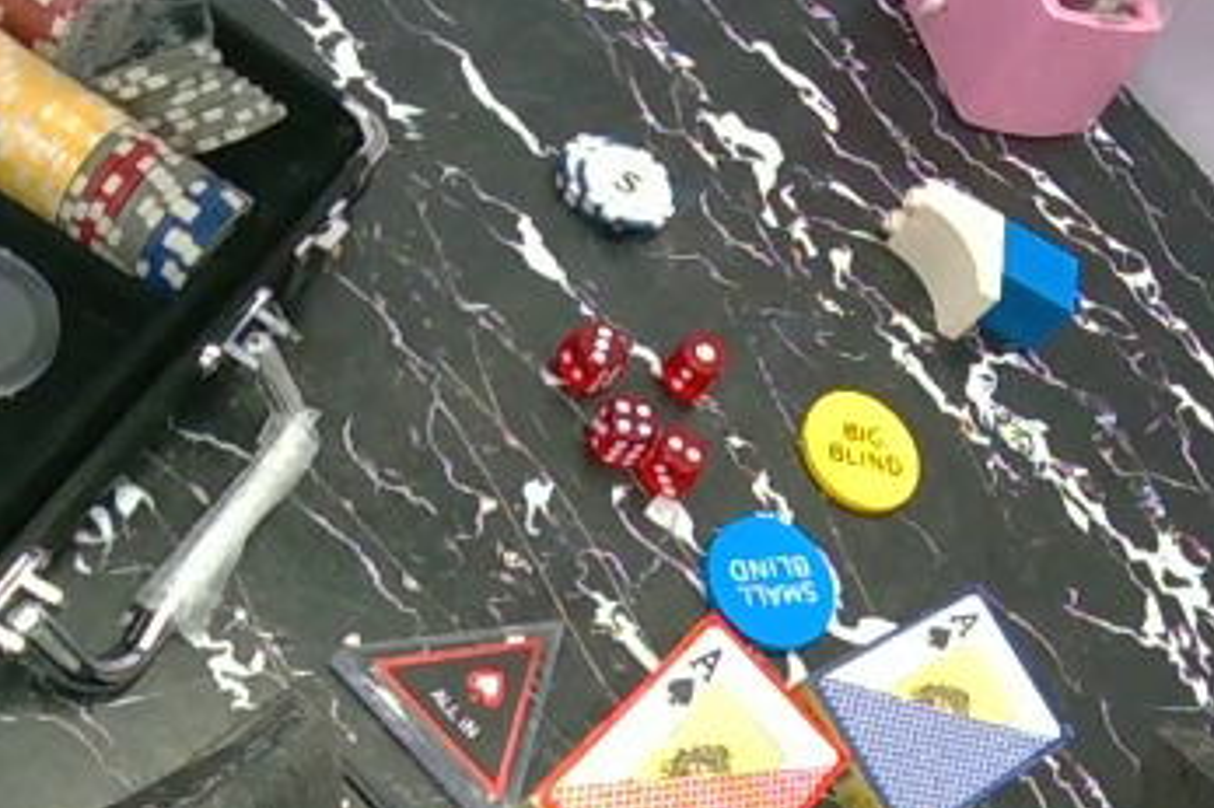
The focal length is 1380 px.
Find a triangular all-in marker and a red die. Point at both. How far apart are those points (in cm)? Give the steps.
Triangular all-in marker: pixel (456, 701), depth ≈ 40.2 cm
Red die: pixel (589, 362), depth ≈ 46.6 cm
Gap across the image ≈ 11.4 cm
Depth gap = 46.6 - 40.2 = 6.4 cm
Straight-line distance = √(gap across the image² + depth gap²) = √(11.4² + 6.4²) = 13.1 cm
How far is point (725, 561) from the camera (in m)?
0.47
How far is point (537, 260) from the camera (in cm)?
49.4
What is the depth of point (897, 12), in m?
0.66
